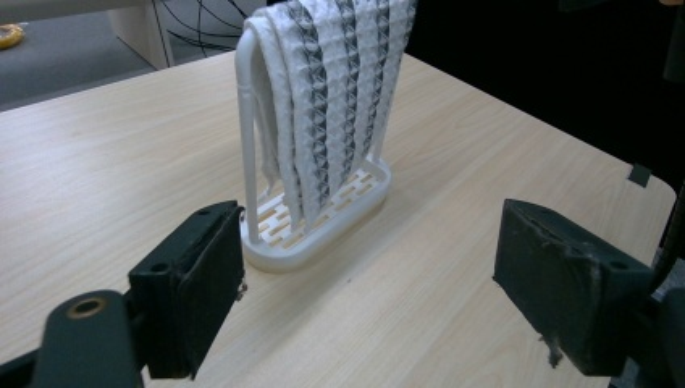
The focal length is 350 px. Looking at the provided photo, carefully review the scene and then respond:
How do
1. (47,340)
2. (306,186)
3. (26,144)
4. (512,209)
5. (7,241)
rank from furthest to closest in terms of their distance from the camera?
(26,144) > (7,241) > (306,186) > (512,209) > (47,340)

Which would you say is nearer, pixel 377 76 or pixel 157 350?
pixel 157 350

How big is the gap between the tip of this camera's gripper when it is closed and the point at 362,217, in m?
0.23

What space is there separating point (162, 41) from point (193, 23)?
1.678ft

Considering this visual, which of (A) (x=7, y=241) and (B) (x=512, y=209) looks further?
(A) (x=7, y=241)

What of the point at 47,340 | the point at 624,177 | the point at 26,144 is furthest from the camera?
the point at 624,177

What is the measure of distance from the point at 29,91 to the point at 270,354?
180.7 cm

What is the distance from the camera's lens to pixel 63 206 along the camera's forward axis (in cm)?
30.9

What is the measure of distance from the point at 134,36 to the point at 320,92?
192.2cm

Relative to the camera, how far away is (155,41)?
1561 millimetres

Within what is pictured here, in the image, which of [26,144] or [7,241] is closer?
[7,241]

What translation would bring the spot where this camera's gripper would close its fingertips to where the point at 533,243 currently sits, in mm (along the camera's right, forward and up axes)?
(33, -36, -3)

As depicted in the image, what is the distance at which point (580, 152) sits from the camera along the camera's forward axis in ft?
1.53

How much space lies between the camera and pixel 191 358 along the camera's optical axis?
0.222ft

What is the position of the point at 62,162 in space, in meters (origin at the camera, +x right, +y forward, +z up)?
(-0.279, 0.345, 0.032)

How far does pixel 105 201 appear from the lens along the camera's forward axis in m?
0.32

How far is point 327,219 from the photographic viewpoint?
0.32 m

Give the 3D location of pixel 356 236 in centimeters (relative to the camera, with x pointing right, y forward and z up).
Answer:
(1.2, 32.4, -3.9)

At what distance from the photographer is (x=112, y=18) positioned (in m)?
1.77

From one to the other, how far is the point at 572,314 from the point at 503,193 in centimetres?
35.3

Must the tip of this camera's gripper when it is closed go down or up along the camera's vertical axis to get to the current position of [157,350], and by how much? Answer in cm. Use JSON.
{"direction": "down", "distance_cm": 2.2}

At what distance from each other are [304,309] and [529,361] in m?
0.17

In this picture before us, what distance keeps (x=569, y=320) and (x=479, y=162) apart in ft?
1.25

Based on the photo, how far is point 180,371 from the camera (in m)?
0.07

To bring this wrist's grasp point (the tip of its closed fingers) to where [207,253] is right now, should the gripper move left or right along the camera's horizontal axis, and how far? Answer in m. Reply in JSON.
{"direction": "left", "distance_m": 0.038}

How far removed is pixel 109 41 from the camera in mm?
1810

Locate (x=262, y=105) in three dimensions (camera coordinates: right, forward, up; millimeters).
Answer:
(-44, 194, 49)
